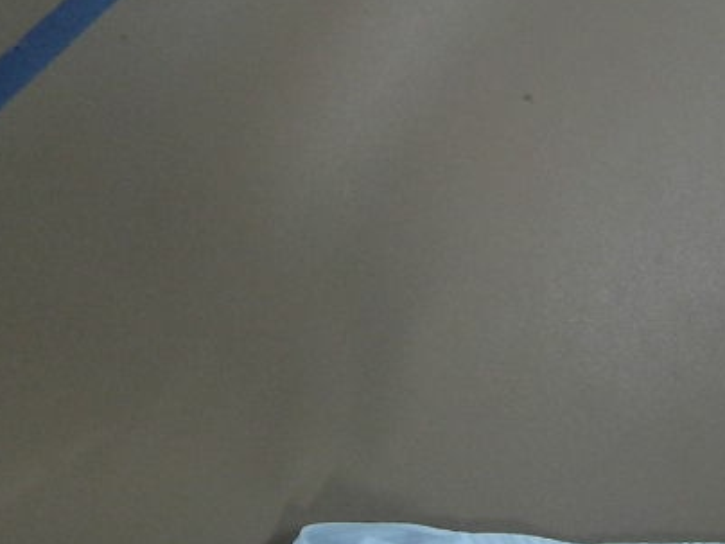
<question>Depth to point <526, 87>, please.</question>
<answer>28.1 centimeters</answer>
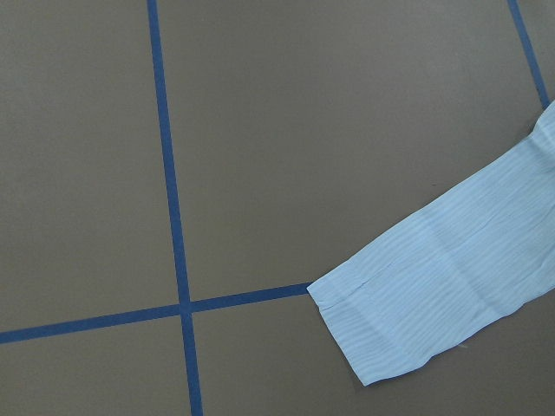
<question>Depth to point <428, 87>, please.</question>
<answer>42.8 centimeters</answer>
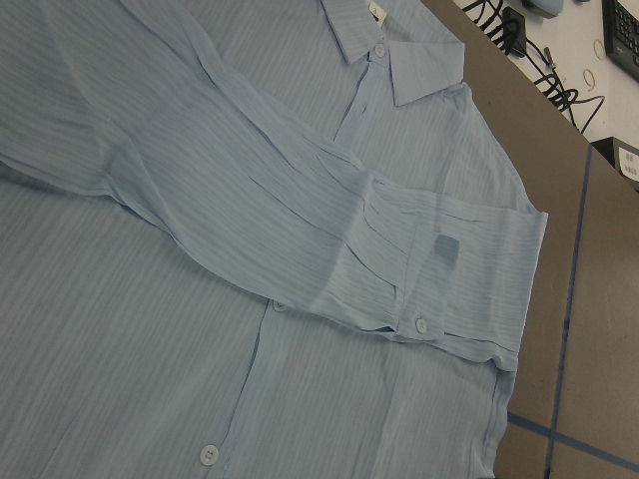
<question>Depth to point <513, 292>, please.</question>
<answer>49.6 centimeters</answer>
